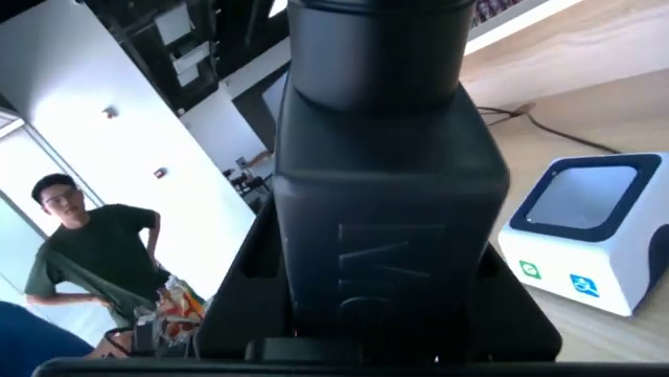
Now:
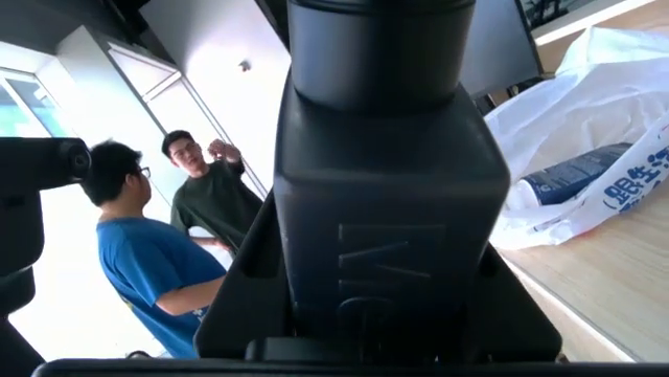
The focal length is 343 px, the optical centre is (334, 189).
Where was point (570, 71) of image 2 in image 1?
hidden
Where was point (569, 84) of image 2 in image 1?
hidden
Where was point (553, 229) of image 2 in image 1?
hidden
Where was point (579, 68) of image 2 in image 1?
hidden
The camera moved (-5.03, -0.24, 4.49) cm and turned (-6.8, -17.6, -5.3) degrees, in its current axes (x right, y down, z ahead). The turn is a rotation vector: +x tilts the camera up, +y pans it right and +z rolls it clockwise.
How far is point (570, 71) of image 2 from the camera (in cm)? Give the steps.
Same point in image 1: hidden, so can't triangulate
Depth by eye ~ 44.1 cm
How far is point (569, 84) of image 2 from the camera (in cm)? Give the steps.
Same point in image 1: hidden, so can't triangulate
Depth by eye ~ 45.0 cm
